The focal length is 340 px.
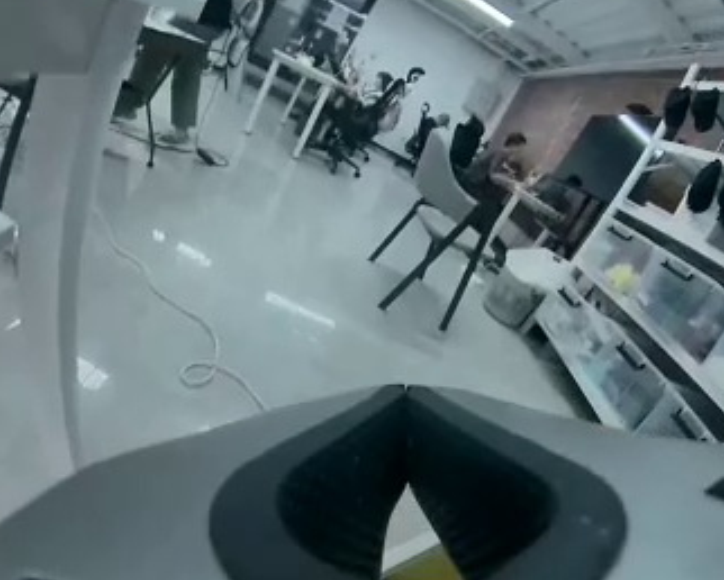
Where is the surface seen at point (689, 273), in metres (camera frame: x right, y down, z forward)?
(1.333, -0.006, 1.038)

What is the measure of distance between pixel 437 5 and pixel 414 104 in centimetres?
155.9

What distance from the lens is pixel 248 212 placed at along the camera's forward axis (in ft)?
5.533

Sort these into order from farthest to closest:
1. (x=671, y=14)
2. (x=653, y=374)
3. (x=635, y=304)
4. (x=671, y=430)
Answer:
(x=671, y=14) > (x=635, y=304) > (x=653, y=374) > (x=671, y=430)

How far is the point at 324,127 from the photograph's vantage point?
11.512 feet

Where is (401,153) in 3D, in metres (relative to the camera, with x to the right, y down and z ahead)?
(0.588, -2.100, 4.929)

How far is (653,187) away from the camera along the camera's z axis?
5.473 ft

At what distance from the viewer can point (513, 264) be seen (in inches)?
78.65

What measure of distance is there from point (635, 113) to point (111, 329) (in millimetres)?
3348

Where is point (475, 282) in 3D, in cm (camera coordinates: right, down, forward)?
(85.7, -4.4, 249.5)

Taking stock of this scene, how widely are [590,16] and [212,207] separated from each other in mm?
4332

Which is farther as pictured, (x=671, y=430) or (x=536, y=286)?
(x=536, y=286)

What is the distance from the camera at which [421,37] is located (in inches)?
160.66

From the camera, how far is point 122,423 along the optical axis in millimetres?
674

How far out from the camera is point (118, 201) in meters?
1.207

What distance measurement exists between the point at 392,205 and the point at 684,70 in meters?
3.099

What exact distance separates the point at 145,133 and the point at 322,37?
3.905 metres

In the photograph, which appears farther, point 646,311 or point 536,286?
point 536,286

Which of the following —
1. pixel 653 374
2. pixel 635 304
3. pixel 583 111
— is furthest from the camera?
pixel 583 111

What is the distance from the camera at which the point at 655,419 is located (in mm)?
1077

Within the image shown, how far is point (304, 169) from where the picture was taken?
2.752 metres

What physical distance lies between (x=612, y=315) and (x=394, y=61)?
4607 mm

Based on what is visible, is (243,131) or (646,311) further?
(243,131)
